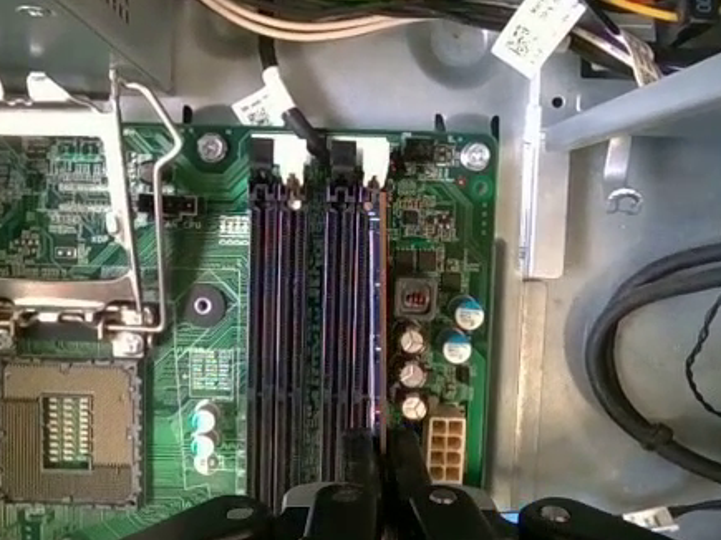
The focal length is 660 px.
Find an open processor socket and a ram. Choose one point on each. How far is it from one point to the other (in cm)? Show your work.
Open processor socket: pixel (70, 426), depth ≈ 18.4 cm
Ram: pixel (378, 337), depth ≈ 17.2 cm
Gap across the image ≈ 9.0 cm
Depth gap = 18.4 − 17.2 = 1.2 cm
Total distance = √(gap across the image² + depth gap²) = √(9.0² + 1.2²) = 9.1 cm
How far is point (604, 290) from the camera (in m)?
0.20
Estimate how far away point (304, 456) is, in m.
0.18
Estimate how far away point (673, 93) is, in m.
0.12
